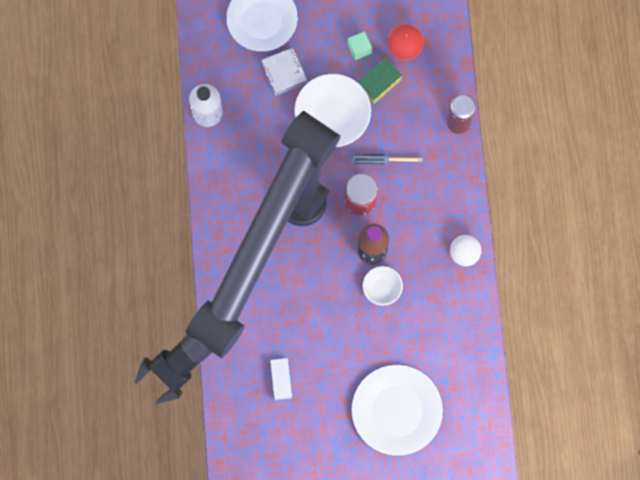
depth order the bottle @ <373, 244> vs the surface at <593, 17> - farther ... the surface at <593, 17>
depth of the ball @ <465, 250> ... 3.73 metres
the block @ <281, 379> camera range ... 3.71 metres
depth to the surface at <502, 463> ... 3.70 metres
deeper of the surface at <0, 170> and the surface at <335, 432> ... the surface at <0, 170>
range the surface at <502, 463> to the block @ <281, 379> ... 0.50 metres
